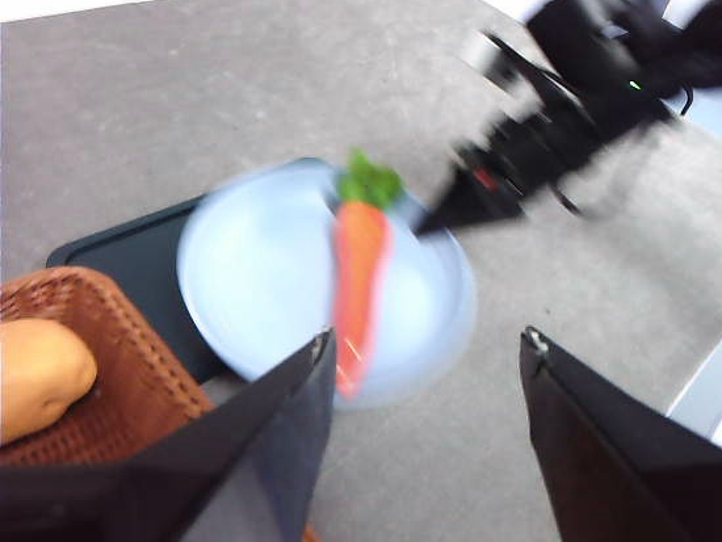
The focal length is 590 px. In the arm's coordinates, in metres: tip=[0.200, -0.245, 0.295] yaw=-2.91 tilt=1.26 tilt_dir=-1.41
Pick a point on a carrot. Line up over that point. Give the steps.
Carrot: pixel (360, 252)
Spot straight below the gripper: below the image
Gap right in the image ≈ -0.007 m
Gap up in the image ≈ 0.288 m
Image right, in the arm's axes = (cos(yaw), sin(yaw)) = (cos(-2.91), sin(-2.91)) = (-0.973, -0.230)
Image up, in the arm's axes = (-sin(yaw), cos(yaw)) = (0.230, -0.973)
Move = gap right * image right + gap up * image up = -0.007 * (-0.973, -0.230) + 0.288 * (0.230, -0.973) = (0.073, -0.279) m
Goal = tip + move = (0.200, -0.245) + (0.073, -0.279) = (0.273, -0.524) m
Distance to move = sqrt(0.073^2 + (-0.279)^2) = 0.288 m
Lined up before moving (within 0.02 m)? 0.288 >= 0.02, so no
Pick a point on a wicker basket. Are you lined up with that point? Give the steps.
Wicker basket: pixel (145, 396)
Spot straight below the gripper: below the image
Gap right in the image ≈ -0.121 m
Gap up in the image ≈ 0.128 m
Image right, in the arm's axes = (cos(yaw), sin(yaw)) = (cos(-2.91), sin(-2.91)) = (-0.973, -0.230)
Image up, in the arm's axes = (-sin(yaw), cos(yaw)) = (0.230, -0.973)
Move = gap right * image right + gap up * image up = -0.121 * (-0.973, -0.230) + 0.128 * (0.230, -0.973) = (0.147, -0.097) m
Goal = tip + move = (0.200, -0.245) + (0.147, -0.097) = (0.347, -0.342) m
Distance to move = sqrt(0.147^2 + (-0.097)^2) = 0.176 m
Lined up (within 0.02 m)? 0.176 >= 0.02, so no
